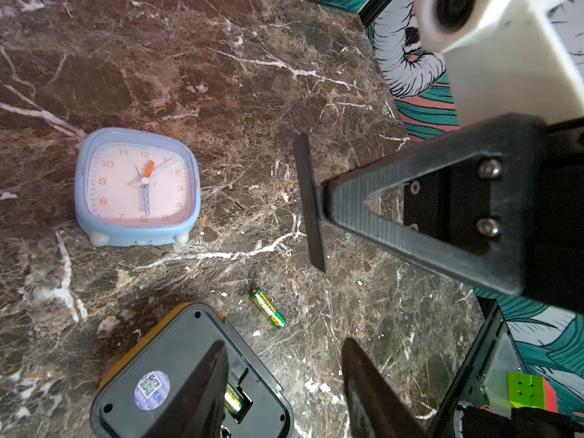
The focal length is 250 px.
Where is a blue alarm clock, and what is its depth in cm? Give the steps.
Position in the image: (138, 188)
Edge pixels: (137, 130), (137, 245)
Size in pixels = 245 - 130 = 115 px
Actual size ~ 9.4 cm
Distance from the camera = focal length * actual size / size in pixels = 250 * 9.4 / 115 = 20.4 cm
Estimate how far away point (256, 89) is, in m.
0.352
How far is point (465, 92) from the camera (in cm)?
13.1
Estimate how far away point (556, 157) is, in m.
0.095
